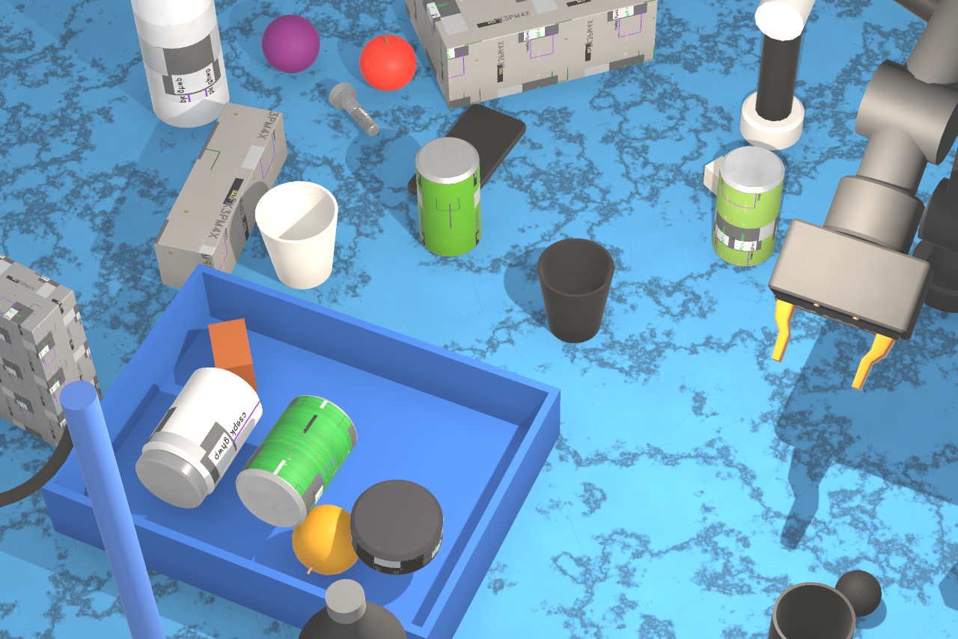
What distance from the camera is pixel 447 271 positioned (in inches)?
84.42

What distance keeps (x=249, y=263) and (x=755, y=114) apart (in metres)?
0.579

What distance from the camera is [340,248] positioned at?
2167 millimetres

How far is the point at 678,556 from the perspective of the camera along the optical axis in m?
1.915

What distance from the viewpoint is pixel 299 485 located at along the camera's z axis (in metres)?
1.841

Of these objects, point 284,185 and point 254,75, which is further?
point 254,75

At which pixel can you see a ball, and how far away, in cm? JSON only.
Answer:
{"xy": [290, 43], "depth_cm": 228.8}

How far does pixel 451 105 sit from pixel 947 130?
0.751 m

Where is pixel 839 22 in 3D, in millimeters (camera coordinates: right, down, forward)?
(422, -348, 2372)

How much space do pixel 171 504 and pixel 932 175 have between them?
900 millimetres

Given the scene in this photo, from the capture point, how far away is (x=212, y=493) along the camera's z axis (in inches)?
77.49

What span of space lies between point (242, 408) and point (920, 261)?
674 millimetres

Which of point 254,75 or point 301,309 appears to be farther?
point 254,75

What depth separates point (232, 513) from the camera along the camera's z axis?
1953 millimetres

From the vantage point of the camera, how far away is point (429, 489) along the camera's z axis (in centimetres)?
196.5

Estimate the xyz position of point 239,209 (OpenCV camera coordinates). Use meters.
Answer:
(-0.252, -0.116, 2.130)

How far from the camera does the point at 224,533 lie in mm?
1938

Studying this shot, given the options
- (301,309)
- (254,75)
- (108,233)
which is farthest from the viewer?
(254,75)
